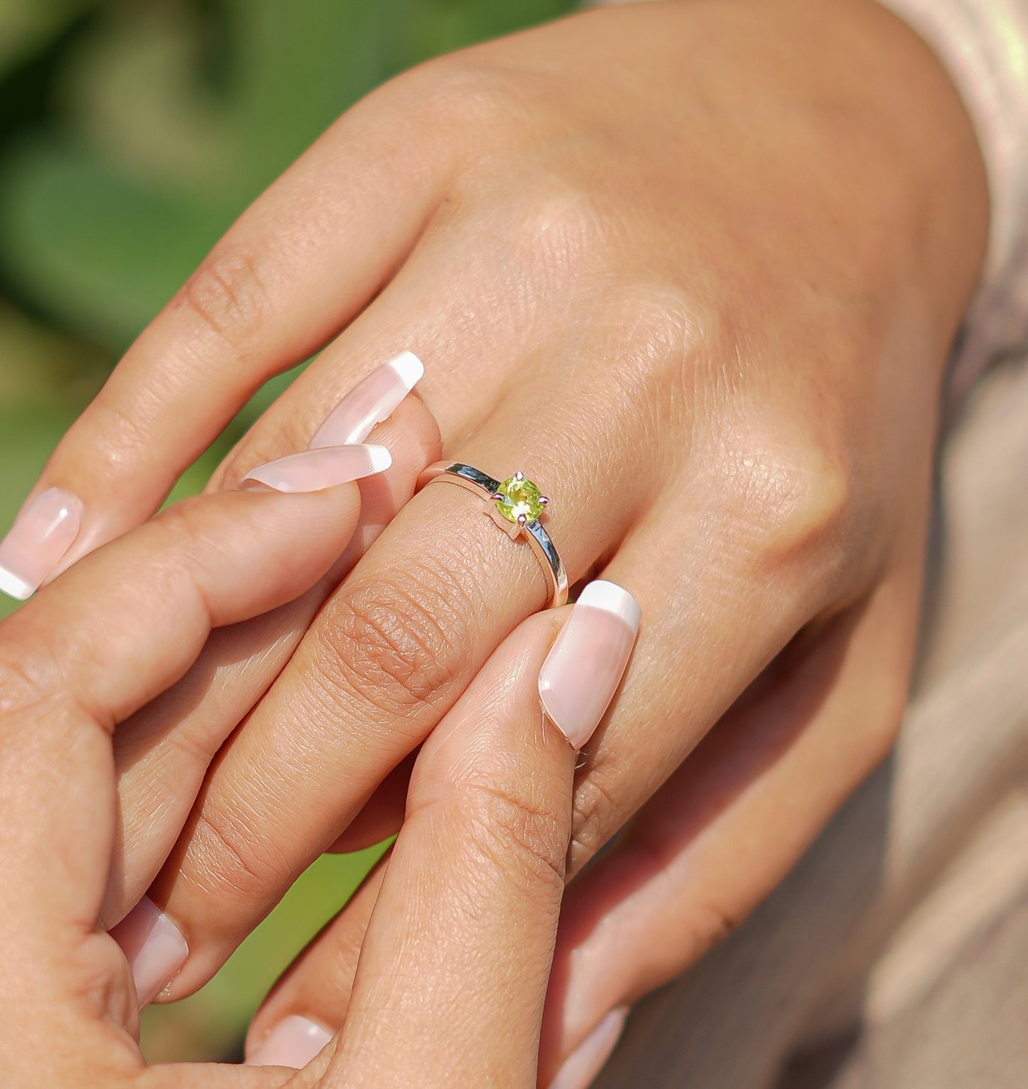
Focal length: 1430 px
1. If I'm looking through this camera, how far away is the silver ring at column 512, row 515?
14.6 cm
